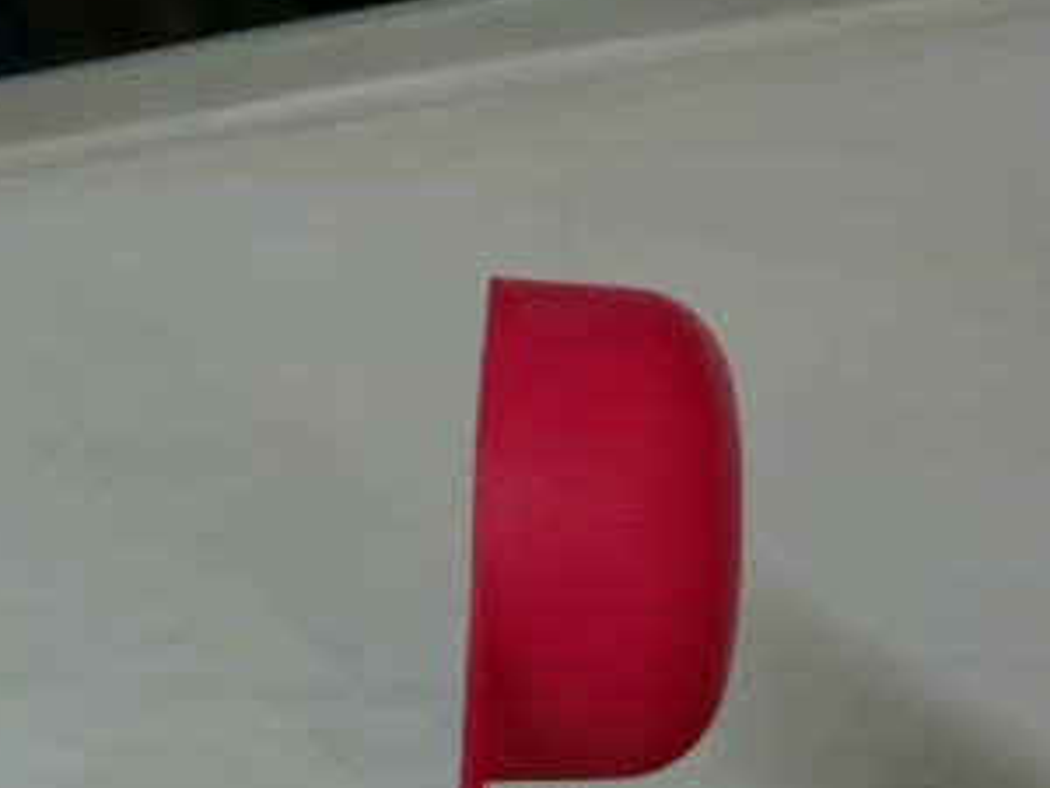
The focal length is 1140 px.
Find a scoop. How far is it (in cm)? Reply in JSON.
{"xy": [603, 583], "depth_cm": 9.7}
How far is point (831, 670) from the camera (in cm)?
39.2
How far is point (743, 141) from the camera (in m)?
0.32
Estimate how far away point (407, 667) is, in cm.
43.9
